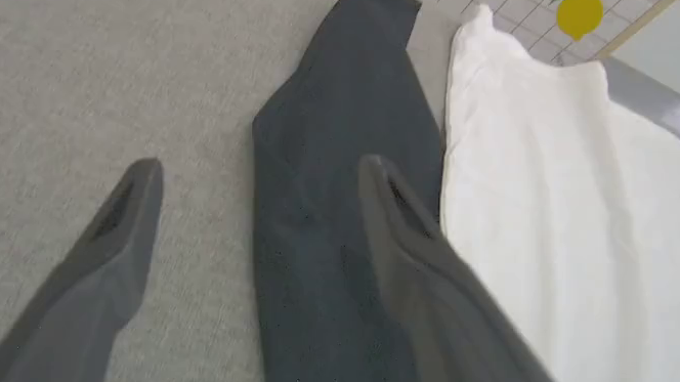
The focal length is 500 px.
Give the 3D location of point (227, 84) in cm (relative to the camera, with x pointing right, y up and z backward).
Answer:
(-6.4, 6.1, -28.0)

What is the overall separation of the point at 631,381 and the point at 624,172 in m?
0.167

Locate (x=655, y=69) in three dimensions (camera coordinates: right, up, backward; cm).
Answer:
(67.9, 27.0, -120.6)

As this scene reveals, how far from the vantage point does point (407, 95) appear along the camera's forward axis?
0.323m

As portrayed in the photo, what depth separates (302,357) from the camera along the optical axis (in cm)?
22.0

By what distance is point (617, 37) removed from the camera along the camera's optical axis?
0.955m

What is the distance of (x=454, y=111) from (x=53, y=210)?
0.841 ft

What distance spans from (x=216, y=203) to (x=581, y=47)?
36.60 inches

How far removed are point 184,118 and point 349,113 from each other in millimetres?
98

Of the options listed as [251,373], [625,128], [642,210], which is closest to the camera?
[251,373]

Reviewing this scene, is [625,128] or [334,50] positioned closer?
[334,50]

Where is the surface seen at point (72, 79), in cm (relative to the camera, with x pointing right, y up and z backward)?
(-14.0, 5.8, -24.0)

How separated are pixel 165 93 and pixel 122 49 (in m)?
0.039

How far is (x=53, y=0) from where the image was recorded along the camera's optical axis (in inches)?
10.25

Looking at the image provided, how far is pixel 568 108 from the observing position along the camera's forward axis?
0.430 meters

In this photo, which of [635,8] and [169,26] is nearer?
[169,26]

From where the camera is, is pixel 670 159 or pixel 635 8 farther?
pixel 635 8

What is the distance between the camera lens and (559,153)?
38.4cm

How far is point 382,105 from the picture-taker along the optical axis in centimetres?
31.4

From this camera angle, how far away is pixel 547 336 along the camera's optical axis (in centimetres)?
28.9

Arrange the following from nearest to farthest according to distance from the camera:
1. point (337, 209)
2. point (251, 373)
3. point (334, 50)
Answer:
point (251, 373) → point (337, 209) → point (334, 50)

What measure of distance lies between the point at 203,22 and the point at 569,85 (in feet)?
1.008

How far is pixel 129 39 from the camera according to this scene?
0.878ft
